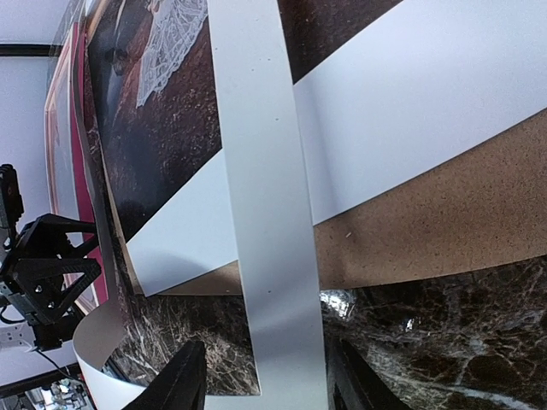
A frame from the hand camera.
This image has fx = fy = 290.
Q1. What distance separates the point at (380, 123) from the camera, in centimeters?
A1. I'd estimate 8.1 cm.

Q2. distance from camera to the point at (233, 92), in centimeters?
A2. Depth: 10.1 cm.

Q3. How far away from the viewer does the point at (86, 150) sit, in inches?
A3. 11.6 in.

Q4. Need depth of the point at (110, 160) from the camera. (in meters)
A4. It's roughly 0.234 m from the lens.

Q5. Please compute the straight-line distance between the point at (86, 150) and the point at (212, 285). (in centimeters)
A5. Close to 25.4 cm.

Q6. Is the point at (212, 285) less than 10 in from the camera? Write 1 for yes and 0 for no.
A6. 1

